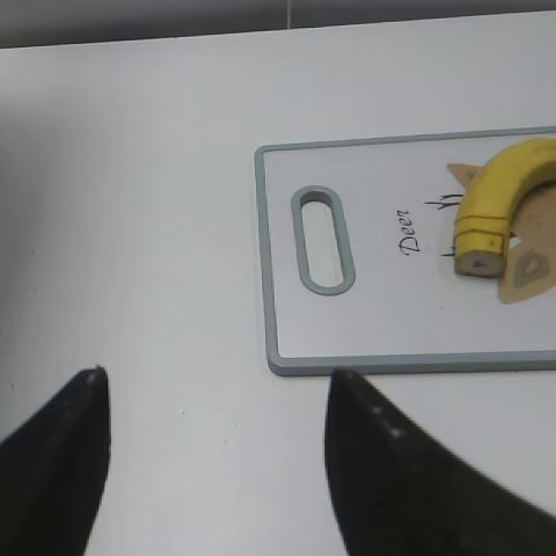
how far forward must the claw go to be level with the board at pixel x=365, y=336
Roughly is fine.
24 centimeters
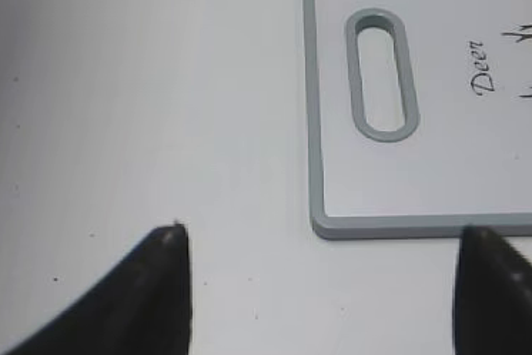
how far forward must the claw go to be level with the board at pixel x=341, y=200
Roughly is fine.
24 centimeters
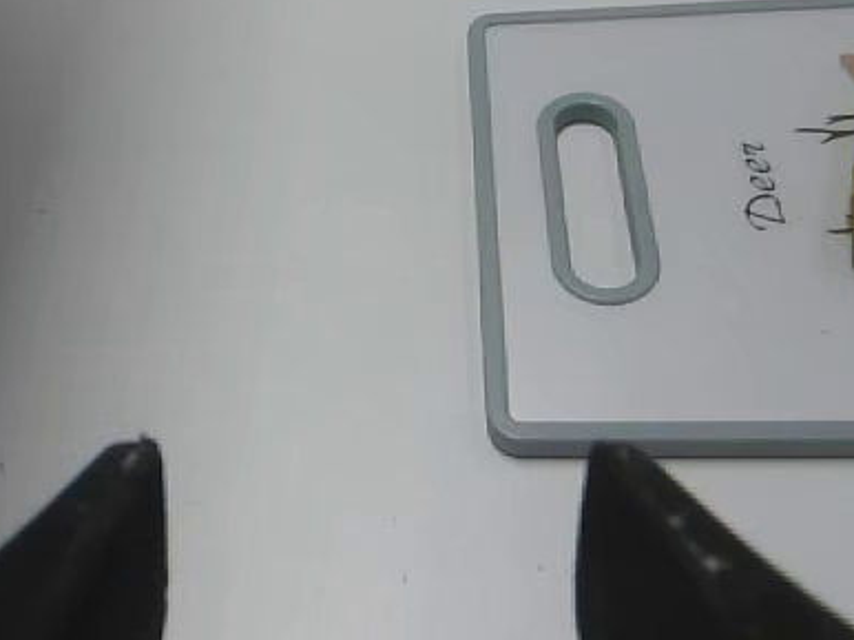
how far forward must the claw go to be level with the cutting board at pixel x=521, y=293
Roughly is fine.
28 centimeters
